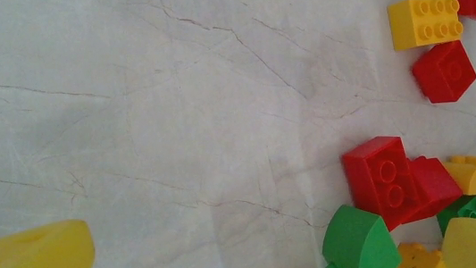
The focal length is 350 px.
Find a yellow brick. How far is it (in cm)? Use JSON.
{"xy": [424, 21], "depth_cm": 23.1}
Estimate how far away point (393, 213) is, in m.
0.206
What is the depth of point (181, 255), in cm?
17.0
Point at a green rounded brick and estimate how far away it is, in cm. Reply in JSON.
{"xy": [363, 246], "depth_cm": 18.3}
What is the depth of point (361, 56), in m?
0.229
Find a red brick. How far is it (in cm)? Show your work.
Location: (383, 174)
Edges: (369, 141), (394, 227)
Apparent size = sqrt((394 - 369)**2 + (227 - 141)**2) = 90 px
Physical size ~ 5.2 cm
Depth = focal length * physical size / apparent size = 350 * 5.2 / 90 = 20.2 cm
